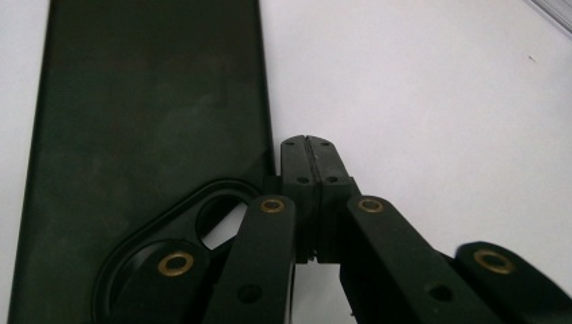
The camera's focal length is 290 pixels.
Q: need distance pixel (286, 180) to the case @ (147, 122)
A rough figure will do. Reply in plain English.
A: Straight line: 2 inches.
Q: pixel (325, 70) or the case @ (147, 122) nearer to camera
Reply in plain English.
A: Closer: the case @ (147, 122)
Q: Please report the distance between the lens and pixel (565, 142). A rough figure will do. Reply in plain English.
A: About 6 inches from the camera.
